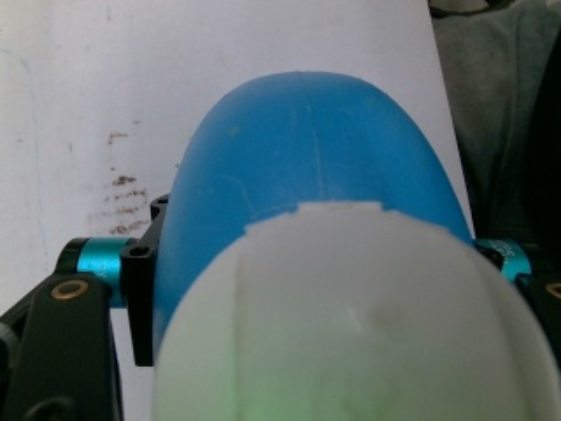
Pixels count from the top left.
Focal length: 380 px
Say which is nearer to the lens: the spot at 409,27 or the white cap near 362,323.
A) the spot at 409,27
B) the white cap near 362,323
B)
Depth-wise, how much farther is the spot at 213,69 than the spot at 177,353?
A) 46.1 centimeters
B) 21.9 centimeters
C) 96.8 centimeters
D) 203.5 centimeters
B)
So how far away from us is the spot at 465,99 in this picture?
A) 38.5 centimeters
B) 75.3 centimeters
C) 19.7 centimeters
A)
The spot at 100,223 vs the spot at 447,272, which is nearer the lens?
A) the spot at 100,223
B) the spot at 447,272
B)
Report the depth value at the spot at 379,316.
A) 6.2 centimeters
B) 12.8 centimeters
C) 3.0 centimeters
A)
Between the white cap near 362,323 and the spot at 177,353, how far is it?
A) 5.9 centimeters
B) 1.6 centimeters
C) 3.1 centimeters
C)
